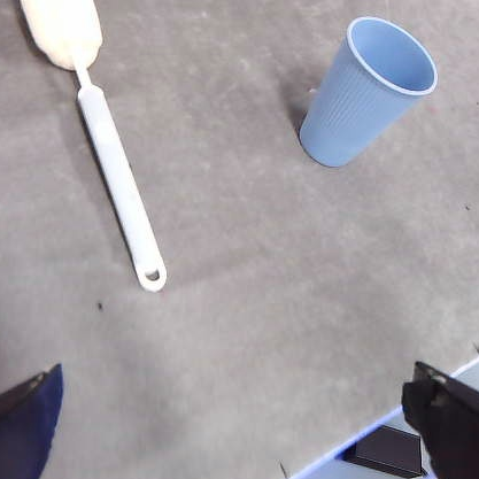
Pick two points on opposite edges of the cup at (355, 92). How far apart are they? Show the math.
True size ~ 7.2 cm
Edge pixels: (323, 77), (401, 115)
Apparent size = sqrt((401 - 323)**2 + (115 - 77)**2) = 87 px
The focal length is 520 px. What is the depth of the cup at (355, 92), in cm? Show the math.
Depth = focal length * true size / apparent size = 520 * 7.2 / 87 = 43.0 cm
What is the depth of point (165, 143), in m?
0.423
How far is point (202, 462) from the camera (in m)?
0.320
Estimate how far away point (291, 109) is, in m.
0.503
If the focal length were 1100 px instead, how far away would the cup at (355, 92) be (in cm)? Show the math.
Depth = focal length * true size / apparent size = 1100 * 7.2 / 87 = 91.0 cm
